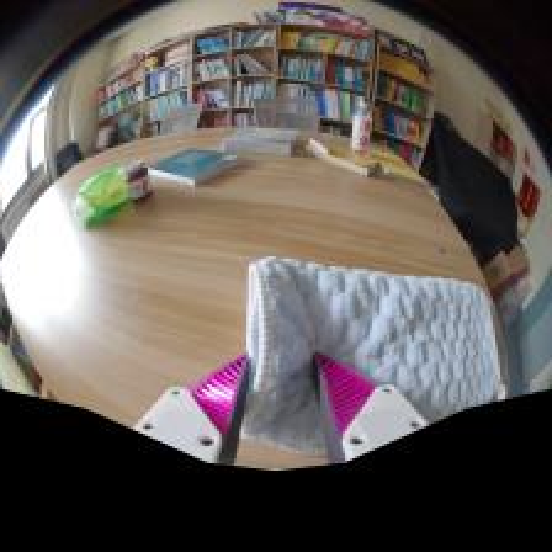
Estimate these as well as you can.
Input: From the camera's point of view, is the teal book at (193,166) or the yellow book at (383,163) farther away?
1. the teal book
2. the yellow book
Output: 2
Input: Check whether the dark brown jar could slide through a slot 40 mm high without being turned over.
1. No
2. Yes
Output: 1
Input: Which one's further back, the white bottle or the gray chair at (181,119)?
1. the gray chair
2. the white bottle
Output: 1
